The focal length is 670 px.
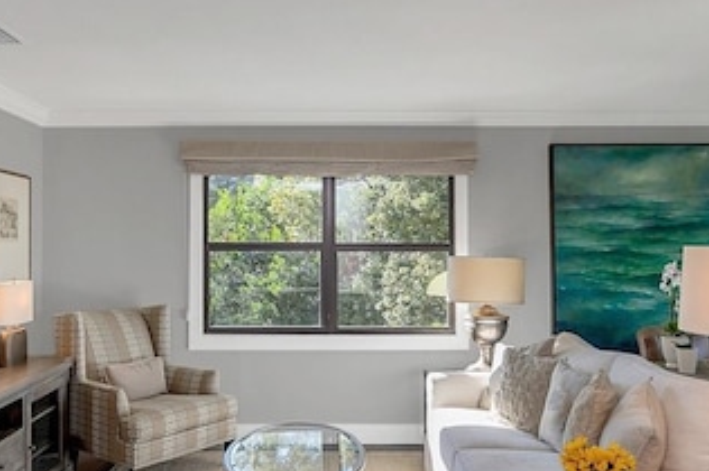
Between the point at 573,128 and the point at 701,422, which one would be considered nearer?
the point at 701,422

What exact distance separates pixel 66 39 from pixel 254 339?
246 cm

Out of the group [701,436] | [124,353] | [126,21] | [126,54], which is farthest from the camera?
[124,353]

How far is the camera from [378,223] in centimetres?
491

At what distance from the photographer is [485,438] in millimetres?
3226

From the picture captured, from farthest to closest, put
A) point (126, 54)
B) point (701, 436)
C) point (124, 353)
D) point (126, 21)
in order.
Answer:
point (124, 353)
point (126, 54)
point (126, 21)
point (701, 436)

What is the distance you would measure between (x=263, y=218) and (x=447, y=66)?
1.90 metres

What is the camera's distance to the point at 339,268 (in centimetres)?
489

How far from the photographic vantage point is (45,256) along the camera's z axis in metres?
4.74

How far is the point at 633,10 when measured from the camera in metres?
2.79

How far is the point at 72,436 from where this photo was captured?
152 inches

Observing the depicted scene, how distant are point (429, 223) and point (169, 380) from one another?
6.99ft

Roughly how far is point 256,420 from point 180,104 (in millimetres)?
2292

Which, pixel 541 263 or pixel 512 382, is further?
pixel 541 263

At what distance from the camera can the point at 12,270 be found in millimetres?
4277

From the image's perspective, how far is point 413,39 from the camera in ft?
10.2

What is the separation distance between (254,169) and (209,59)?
4.46 feet

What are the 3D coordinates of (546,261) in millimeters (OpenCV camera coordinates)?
(1368, 187, 4856)

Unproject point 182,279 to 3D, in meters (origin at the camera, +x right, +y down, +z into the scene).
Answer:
(-1.25, 0.32, 4.77)

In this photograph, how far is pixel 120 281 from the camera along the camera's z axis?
475 cm

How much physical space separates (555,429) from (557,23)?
1.80 m

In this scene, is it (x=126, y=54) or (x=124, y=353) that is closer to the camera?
(x=126, y=54)

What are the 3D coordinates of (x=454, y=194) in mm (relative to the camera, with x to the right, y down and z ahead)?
(714, -299, 4879)
